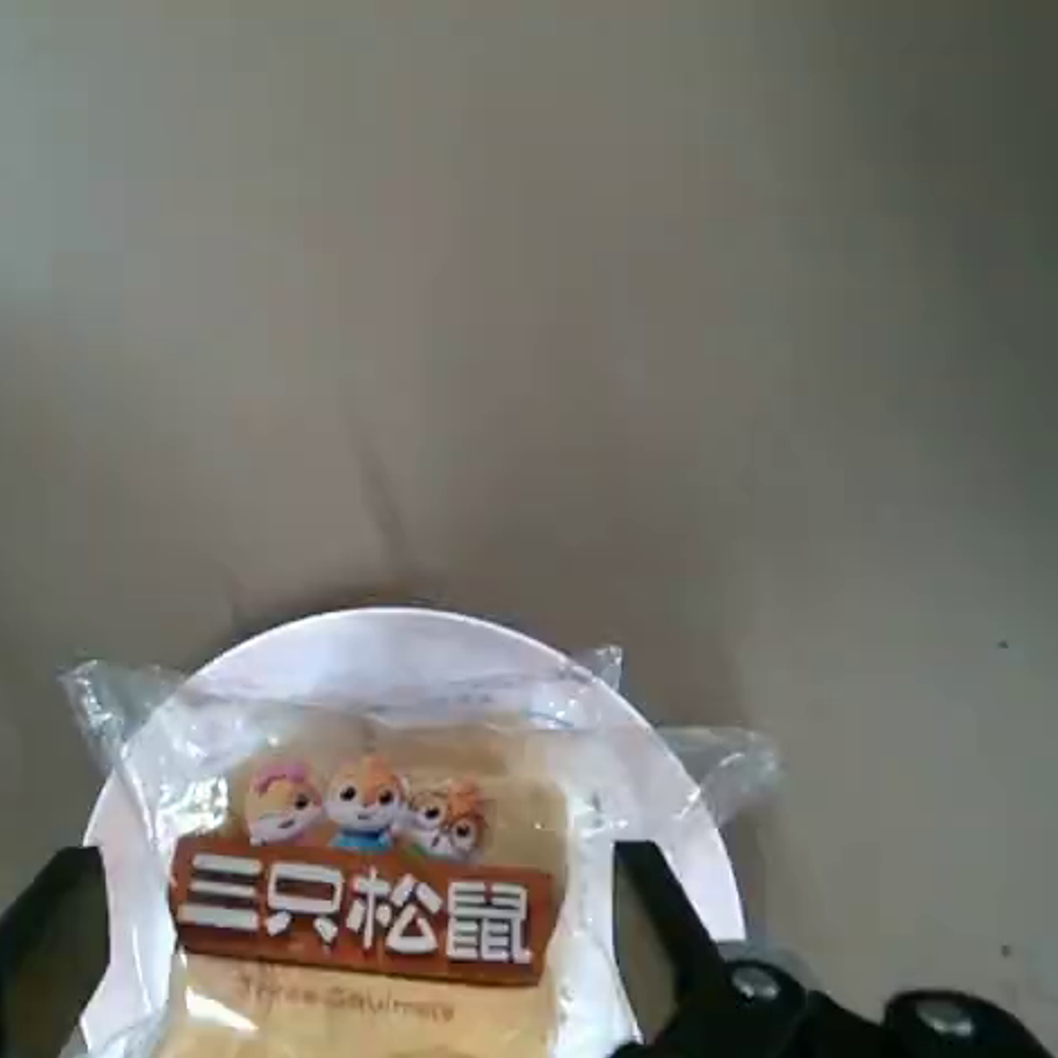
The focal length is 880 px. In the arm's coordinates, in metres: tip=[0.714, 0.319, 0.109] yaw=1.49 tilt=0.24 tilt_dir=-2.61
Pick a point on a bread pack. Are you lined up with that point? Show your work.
Bread pack: pixel (365, 901)
Where the gripper would land: (379, 832)
Error right in the picture ≈ -0.001 m
Error up in the picture ≈ -0.011 m
Picture right, in the arm's axes = (cos(yaw), sin(yaw)) = (cos(1.49), sin(1.49)) = (0.081, 0.997)
Picture up, in the arm's axes = (-sin(yaw), cos(yaw)) = (-0.997, 0.081)
Move = error right × picture right + error up × picture up = -0.001 × (0.081, 0.997) + (-0.011) × (-0.997, 0.081) = (0.011, -0.002) m
New position = tip + move = (0.714, 0.319) + (0.011, -0.002) = (0.725, 0.317) m
Distance to move = √(0.011² + (-0.002)²) = 0.011 m
Lined up (within 0.02 m)? 0.011 < 0.02, so yes
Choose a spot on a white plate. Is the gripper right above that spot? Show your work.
White plate: pixel (365, 642)
Where the gripper would land: (379, 832)
Error right in the picture ≈ -0.018 m
Error up in the picture ≈ 0.035 m
Picture right, in the arm's axes = (cos(yaw), sin(yaw)) = (cos(1.49), sin(1.49)) = (0.081, 0.997)
Picture up, in the arm's axes = (-sin(yaw), cos(yaw)) = (-0.997, 0.081)
Move = error right × picture right + error up × picture up = -0.018 × (0.081, 0.997) + 0.035 × (-0.997, 0.081) = (-0.036, -0.015) m
New position = tip + move = (0.714, 0.319) + (-0.036, -0.015) = (0.678, 0.304) m
Distance to move = √((-0.036)² + (-0.015)²) = 0.039 m
Lined up (within 0.02 m)? 0.039 ≥ 0.02, so no
